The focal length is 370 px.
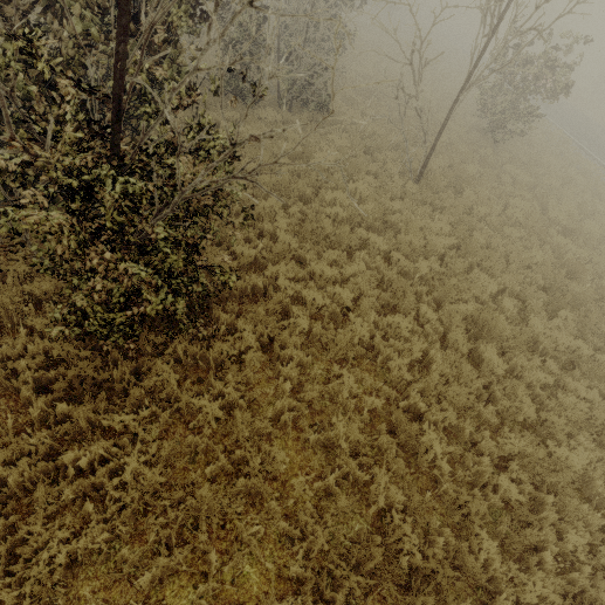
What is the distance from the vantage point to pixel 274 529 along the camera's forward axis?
4561 millimetres

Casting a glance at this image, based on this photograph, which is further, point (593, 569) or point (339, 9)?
point (339, 9)

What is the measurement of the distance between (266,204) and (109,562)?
675cm

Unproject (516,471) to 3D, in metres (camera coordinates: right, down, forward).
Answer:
(3.41, 2.67, 5.78)

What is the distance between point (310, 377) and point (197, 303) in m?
2.17

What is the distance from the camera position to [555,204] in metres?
13.6

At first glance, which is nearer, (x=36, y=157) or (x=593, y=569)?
(x=36, y=157)

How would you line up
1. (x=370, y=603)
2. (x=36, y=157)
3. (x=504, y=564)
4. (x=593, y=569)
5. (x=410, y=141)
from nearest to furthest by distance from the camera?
(x=36, y=157) → (x=370, y=603) → (x=504, y=564) → (x=593, y=569) → (x=410, y=141)

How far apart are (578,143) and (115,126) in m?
28.1

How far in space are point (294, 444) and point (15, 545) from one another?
3136 mm

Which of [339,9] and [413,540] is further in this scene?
[339,9]

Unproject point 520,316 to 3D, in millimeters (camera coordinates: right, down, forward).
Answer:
(5294, 339, 8816)

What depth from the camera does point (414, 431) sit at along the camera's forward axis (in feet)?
17.8

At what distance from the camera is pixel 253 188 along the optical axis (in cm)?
979

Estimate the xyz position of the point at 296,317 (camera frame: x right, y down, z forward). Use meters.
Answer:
(-0.09, 0.27, 6.79)

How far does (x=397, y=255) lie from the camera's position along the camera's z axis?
843cm

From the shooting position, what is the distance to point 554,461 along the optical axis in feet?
19.3

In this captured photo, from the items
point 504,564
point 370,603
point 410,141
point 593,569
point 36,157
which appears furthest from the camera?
point 410,141

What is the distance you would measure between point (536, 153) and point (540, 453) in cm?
1619

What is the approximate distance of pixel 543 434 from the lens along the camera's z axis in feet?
20.8

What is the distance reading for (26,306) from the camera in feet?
19.3

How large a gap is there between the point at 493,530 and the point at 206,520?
3915 mm

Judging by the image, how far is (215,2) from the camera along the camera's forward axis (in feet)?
10.6
